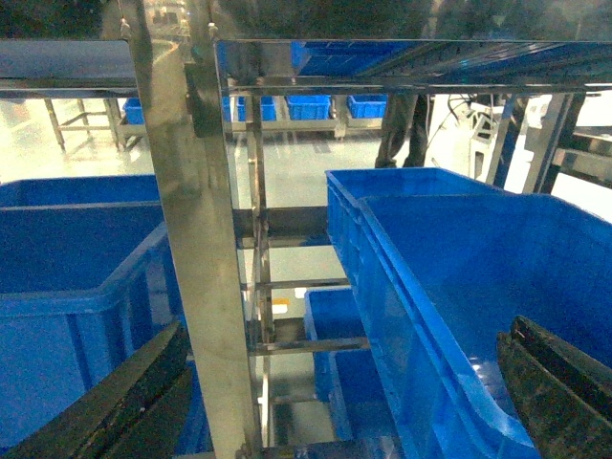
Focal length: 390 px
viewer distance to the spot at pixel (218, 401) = 29.2 centimeters
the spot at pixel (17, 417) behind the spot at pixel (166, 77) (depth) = 20.1 centimeters
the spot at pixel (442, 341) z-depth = 28.3 centimeters
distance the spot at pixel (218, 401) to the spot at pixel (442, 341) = 17.3 centimeters
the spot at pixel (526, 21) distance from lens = 18.3 centimeters
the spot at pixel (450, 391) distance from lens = 25.7 centimeters
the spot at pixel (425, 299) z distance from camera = 33.3 centimeters
